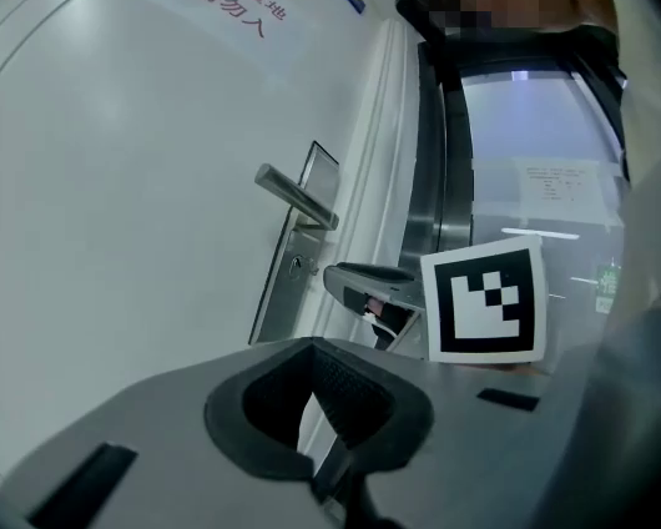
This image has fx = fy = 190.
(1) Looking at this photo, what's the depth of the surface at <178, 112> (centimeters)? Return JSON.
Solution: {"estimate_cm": 12.4}
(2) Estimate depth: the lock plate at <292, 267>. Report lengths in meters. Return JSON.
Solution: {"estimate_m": 0.268}
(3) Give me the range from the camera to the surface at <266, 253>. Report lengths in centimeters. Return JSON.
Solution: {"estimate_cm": 24.3}
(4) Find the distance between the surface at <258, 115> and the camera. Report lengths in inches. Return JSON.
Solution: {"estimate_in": 7.6}
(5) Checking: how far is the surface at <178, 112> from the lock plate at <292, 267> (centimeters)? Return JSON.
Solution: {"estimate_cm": 24.2}
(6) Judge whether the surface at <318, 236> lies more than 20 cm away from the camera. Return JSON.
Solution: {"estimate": true}
